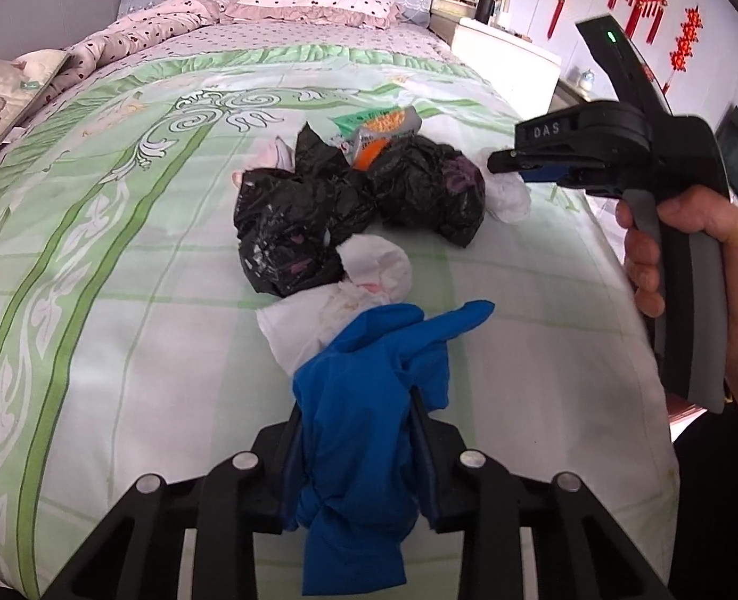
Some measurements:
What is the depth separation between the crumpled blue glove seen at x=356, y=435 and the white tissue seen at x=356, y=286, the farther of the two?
6 centimetres.
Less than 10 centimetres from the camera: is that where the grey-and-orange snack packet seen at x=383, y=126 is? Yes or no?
No.
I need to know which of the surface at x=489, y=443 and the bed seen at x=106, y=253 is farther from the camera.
The bed seen at x=106, y=253.
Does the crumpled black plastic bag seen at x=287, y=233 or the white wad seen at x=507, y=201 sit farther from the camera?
The white wad.
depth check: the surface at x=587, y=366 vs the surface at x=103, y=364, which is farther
The surface at x=587, y=366.
